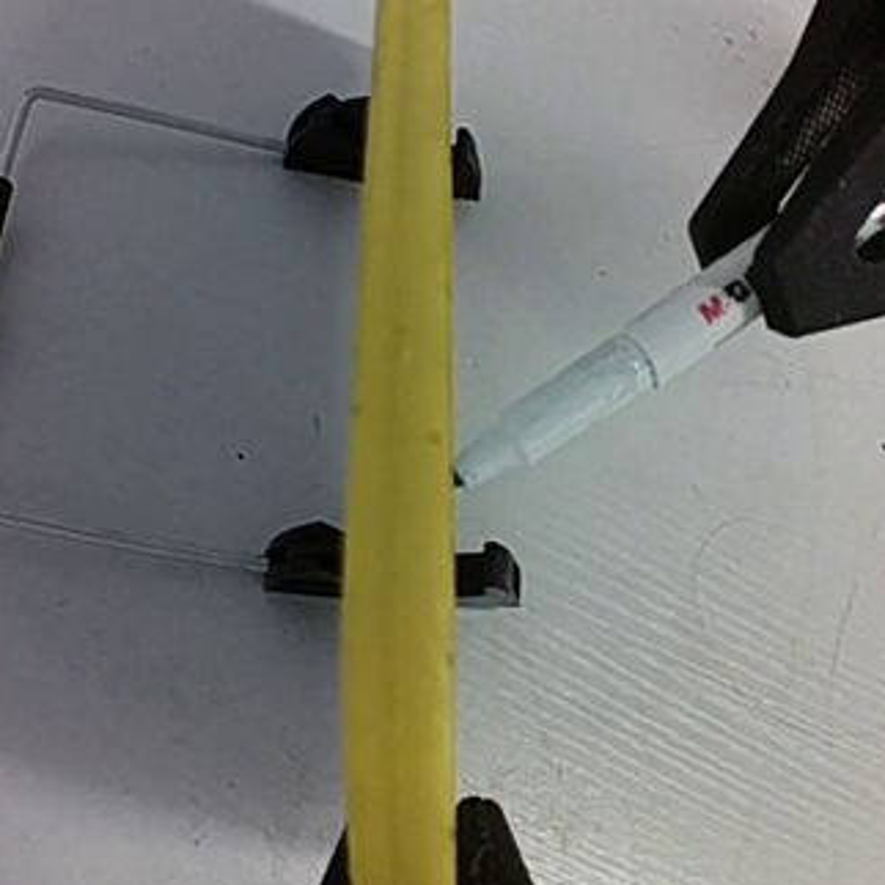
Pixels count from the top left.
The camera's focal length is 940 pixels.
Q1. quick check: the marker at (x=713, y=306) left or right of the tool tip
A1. I'm going with right.

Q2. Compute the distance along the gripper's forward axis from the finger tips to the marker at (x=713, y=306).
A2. Approximately 5.7 cm.

